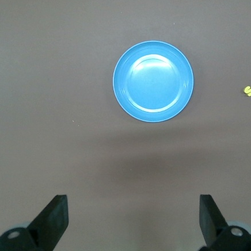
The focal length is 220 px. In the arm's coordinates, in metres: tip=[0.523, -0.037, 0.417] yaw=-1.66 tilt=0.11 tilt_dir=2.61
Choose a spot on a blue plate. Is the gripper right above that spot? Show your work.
Blue plate: at (153, 82)
Spot straight below the gripper: (152, 109)
Error right in the picture ≈ 0.003 m
Error up in the picture ≈ 0.069 m
Picture right, in the arm's axes = (cos(yaw), sin(yaw)) = (cos(-1.66), sin(-1.66)) = (-0.089, -0.996)
Picture up, in the arm's axes = (-sin(yaw), cos(yaw)) = (0.996, -0.089)
Move = error right × picture right + error up × picture up = 0.003 × (-0.089, -0.996) + 0.069 × (0.996, -0.089) = (0.068, -0.009) m
Target = tip + move = (0.523, -0.037) + (0.068, -0.009) = (0.591, -0.046) m
Distance to move = √(0.068² + (-0.009)²) = 0.069 m
Lined up (within 0.02 m)? 0.069 ≥ 0.02, so no
